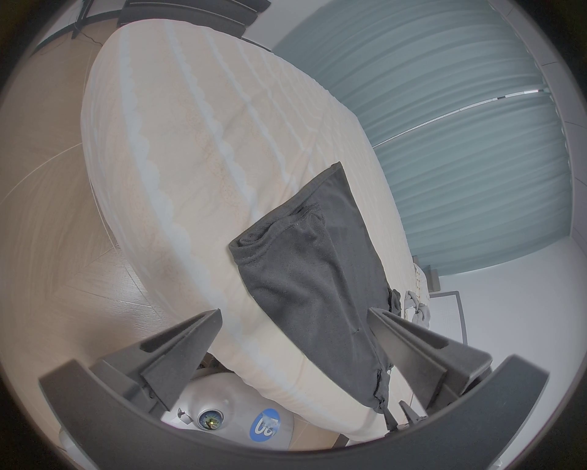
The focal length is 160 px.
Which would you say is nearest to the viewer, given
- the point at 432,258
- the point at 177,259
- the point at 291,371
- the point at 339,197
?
the point at 177,259

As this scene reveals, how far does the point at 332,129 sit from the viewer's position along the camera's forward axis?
0.413m

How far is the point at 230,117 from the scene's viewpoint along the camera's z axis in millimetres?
151

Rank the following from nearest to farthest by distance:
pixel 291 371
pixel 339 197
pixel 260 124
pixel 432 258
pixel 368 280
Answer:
pixel 291 371 < pixel 260 124 < pixel 339 197 < pixel 368 280 < pixel 432 258

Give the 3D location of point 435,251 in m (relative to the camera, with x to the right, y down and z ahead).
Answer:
(1.686, 0.193, 1.463)

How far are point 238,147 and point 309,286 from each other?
0.172m

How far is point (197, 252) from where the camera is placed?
108 mm

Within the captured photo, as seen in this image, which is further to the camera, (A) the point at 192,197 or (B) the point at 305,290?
(B) the point at 305,290

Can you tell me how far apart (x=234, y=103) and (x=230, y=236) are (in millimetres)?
175

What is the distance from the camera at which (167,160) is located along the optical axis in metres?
0.099

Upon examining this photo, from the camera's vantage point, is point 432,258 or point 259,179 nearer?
point 259,179

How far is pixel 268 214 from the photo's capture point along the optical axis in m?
0.158

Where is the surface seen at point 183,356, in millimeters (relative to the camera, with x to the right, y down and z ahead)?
(-47, 53, 49)

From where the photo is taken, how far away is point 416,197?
1.323 m

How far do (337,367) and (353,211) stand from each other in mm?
290

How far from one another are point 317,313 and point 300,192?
151 millimetres

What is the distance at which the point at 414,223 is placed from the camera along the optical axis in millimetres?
1456

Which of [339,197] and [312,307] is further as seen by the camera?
[339,197]

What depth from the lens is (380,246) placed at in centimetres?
45.9

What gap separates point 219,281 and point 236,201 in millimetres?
72

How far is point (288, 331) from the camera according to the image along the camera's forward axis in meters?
0.145

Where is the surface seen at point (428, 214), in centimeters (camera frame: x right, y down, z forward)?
(141.9, -21.5, 132.7)

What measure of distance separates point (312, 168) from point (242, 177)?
144 millimetres
